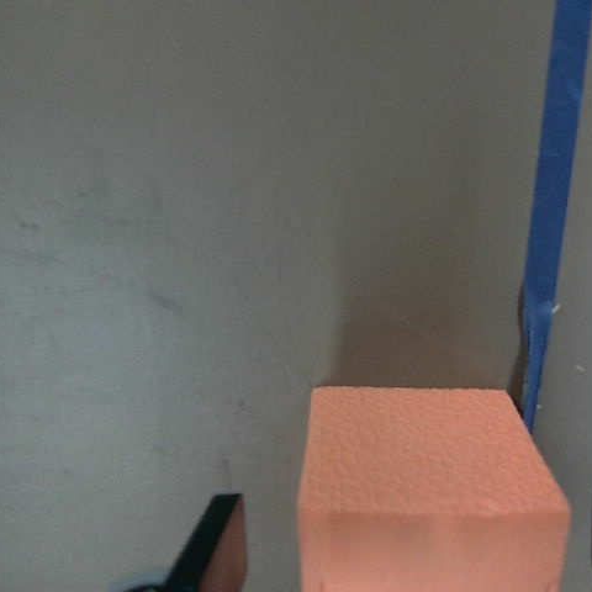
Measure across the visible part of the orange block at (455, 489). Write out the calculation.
Physical size ≈ 5.8 cm
Opposite edges: (300, 489), (559, 489)
Size in the image = 559 - 300 = 259 px
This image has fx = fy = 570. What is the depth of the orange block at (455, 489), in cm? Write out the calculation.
Depth = focal length · physical size / size in the image = 570 · 5.8 / 259 = 12.8 cm
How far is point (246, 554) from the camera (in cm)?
12.7
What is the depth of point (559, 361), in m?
0.18
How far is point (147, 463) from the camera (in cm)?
18.2
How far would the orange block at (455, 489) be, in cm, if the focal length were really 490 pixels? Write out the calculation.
Depth = focal length · physical size / size in the image = 490 · 5.8 / 259 = 11.0 cm
